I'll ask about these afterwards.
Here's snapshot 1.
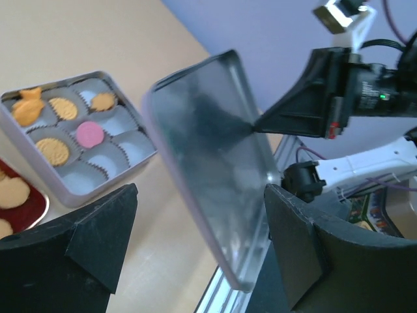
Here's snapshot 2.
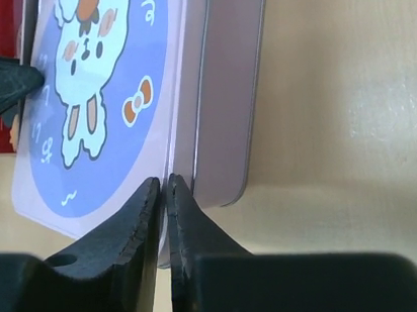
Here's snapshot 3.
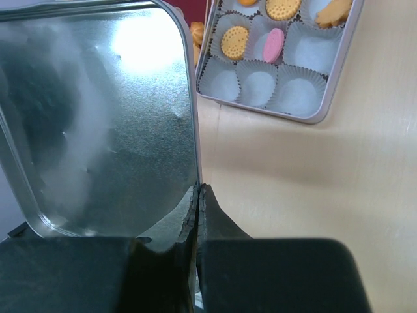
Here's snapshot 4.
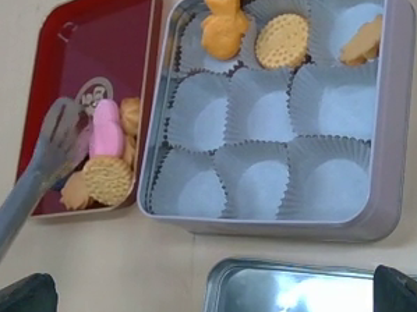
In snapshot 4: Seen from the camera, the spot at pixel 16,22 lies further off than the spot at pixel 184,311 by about 27.8 cm.
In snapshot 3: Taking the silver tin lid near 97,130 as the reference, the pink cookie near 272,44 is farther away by 17.5 cm.
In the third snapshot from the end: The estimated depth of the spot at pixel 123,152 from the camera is 17.4 cm.
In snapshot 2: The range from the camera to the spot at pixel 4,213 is 45.6 cm.
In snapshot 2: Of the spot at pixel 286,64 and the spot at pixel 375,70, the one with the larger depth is the spot at pixel 286,64.
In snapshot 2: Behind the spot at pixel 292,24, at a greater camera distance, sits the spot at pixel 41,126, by 3.5 cm.
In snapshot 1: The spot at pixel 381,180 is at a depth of 76.6 cm.
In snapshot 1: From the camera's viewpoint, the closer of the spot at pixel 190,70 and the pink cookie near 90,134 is the spot at pixel 190,70.
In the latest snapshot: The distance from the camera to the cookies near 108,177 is 48.2 cm.
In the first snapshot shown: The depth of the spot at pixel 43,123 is 39.3 cm.
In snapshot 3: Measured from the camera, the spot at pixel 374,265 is 31.3 cm away.
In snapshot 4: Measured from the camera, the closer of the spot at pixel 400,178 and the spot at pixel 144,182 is the spot at pixel 400,178.
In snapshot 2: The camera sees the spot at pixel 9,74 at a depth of 24.1 cm.
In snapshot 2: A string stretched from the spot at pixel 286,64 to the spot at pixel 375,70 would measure 4.6 cm.
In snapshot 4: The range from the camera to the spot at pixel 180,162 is 44.4 cm.
